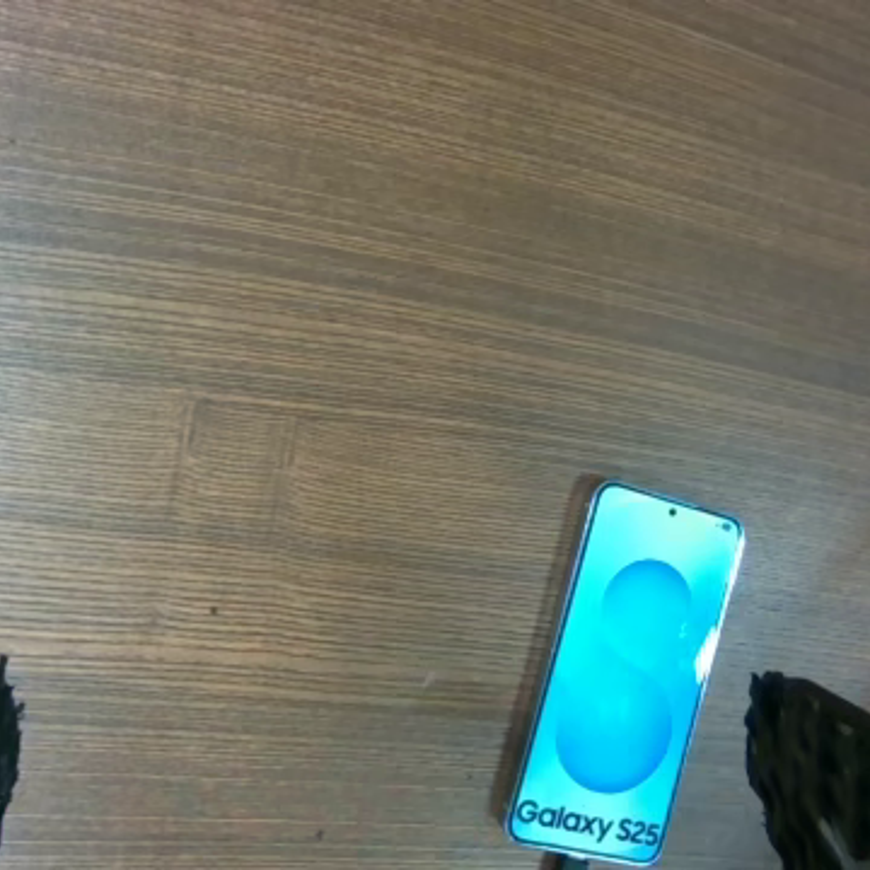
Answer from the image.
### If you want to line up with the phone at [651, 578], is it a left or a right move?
Hmm, right.

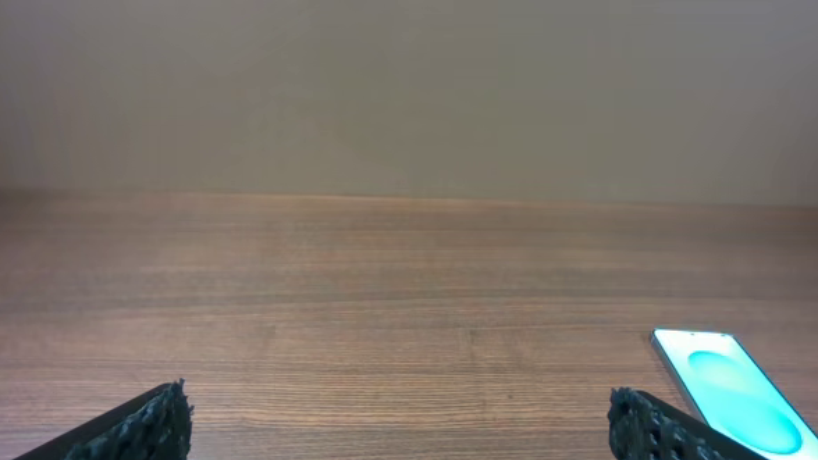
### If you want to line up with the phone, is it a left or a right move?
Hmm, right.

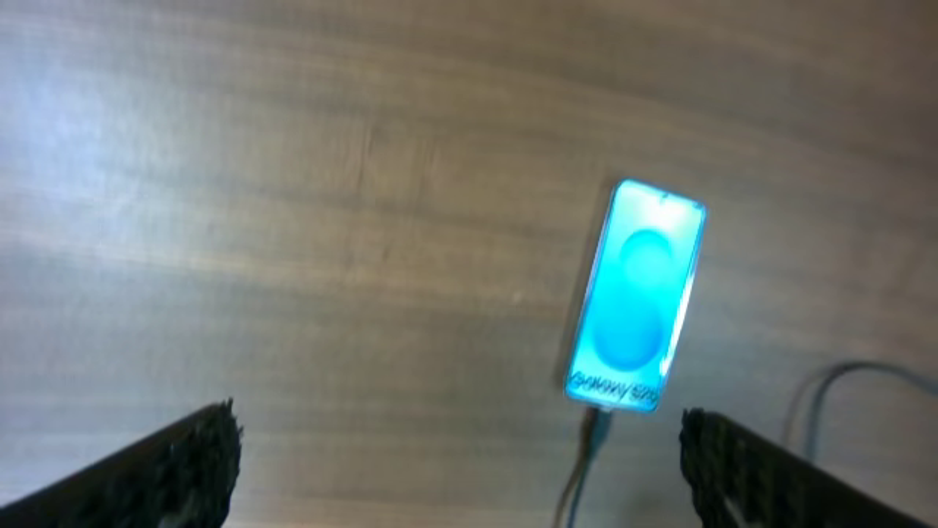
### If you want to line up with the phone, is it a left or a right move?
Hmm, right.

